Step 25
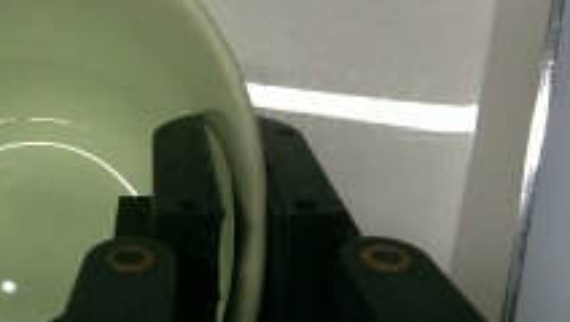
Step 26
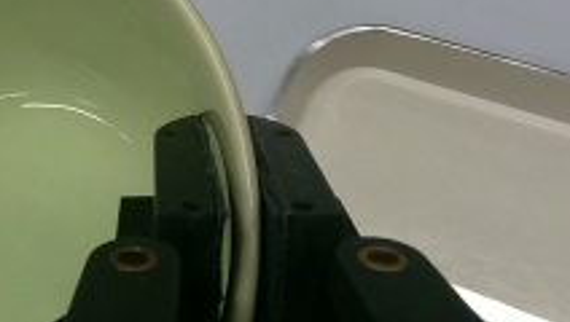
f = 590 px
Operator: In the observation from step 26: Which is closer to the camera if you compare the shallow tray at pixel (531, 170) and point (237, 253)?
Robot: point (237, 253)
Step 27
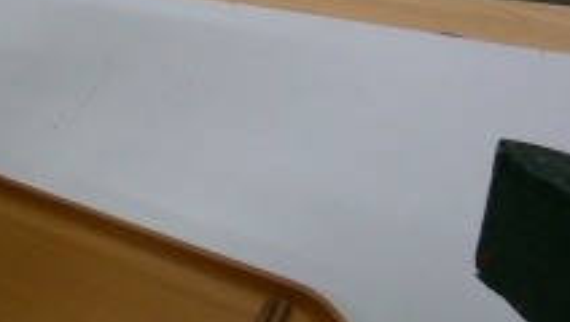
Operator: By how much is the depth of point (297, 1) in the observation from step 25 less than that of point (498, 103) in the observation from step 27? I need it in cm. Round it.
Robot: 19
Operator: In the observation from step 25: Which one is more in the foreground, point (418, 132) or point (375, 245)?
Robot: point (375, 245)
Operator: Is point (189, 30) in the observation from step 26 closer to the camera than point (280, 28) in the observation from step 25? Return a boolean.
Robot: True
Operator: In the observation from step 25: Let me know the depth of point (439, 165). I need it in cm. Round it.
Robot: 15
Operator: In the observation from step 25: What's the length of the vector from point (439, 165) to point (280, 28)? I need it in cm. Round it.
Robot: 5
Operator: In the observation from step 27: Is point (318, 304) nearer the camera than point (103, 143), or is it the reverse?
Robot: point (318, 304)
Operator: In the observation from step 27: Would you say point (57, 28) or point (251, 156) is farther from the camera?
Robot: point (57, 28)
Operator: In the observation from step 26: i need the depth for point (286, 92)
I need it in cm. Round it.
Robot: 22
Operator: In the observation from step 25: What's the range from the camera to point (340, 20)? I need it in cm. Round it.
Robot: 15
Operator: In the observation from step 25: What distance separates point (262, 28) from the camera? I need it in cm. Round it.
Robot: 15
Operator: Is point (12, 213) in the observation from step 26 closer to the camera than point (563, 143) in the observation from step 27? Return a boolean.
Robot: True
